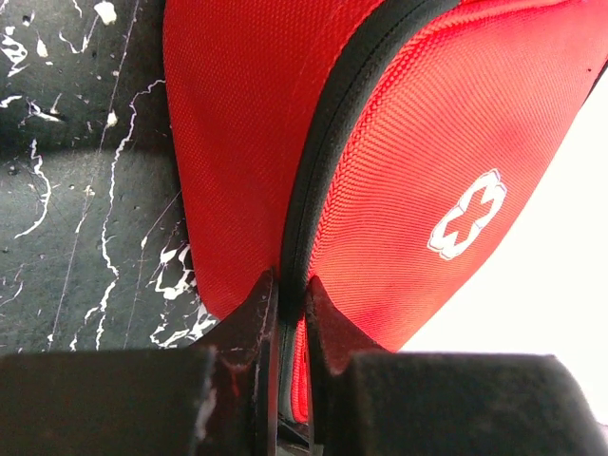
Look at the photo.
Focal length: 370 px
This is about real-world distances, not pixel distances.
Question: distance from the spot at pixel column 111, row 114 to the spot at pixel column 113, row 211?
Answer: Around 4.4 cm, point to point.

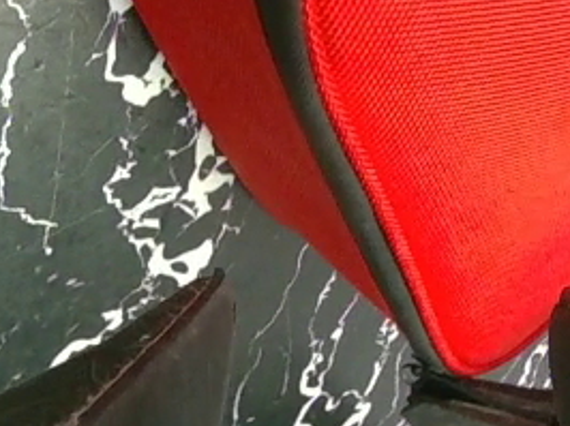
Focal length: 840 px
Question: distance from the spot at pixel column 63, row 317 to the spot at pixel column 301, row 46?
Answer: Around 17.2 cm, point to point.

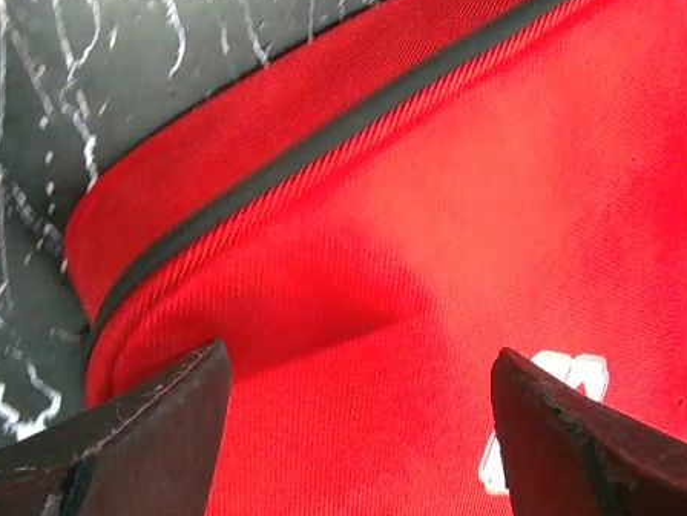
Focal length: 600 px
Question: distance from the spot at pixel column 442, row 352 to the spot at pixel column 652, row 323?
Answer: Around 10.3 cm, point to point.

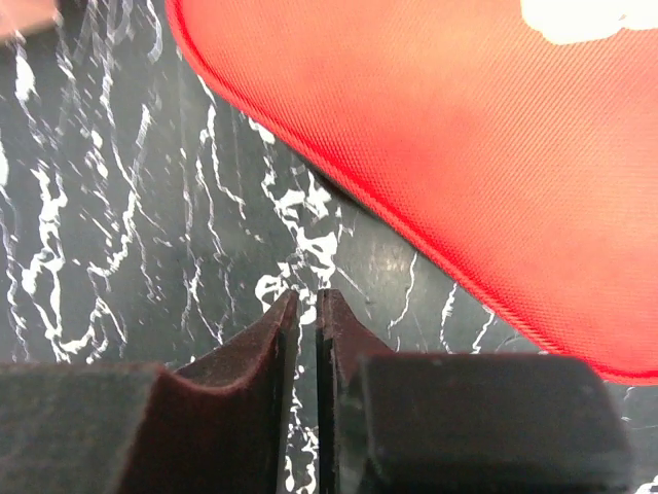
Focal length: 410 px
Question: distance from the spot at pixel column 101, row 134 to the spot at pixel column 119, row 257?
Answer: Around 9.2 cm, point to point.

